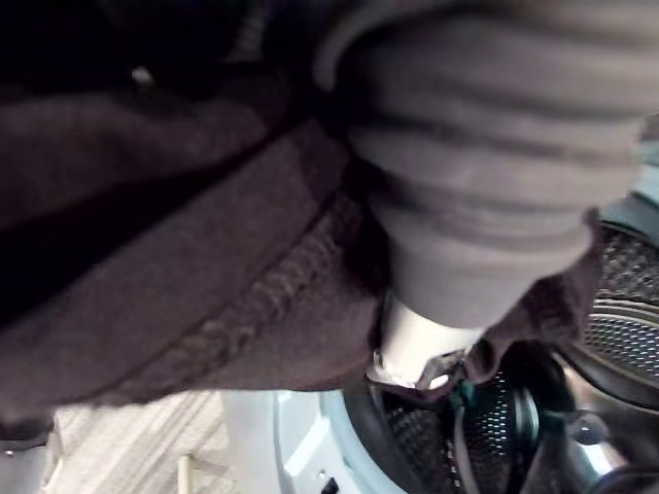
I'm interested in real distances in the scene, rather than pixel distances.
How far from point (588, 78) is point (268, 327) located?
0.236ft

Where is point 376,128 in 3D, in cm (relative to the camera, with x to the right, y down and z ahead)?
(0.7, -2.4, 5.8)

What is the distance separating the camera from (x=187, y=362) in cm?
6.3

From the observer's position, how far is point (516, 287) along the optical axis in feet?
0.208

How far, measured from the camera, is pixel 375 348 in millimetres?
84

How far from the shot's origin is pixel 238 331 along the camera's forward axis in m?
0.068

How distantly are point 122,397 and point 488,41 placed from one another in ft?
0.295

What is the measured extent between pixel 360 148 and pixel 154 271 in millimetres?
46

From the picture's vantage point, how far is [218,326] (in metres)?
0.066

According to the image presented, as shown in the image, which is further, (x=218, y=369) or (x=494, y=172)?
(x=218, y=369)

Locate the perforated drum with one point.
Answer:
[618,330]

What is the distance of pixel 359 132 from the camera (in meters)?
0.060

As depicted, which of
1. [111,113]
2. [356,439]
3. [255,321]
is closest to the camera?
[111,113]

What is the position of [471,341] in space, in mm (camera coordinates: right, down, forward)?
(31, 19, 72)

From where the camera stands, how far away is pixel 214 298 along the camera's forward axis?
0.065m

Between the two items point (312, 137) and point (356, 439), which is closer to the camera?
point (312, 137)

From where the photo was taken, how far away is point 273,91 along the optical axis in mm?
60

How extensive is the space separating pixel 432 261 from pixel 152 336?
0.057 metres
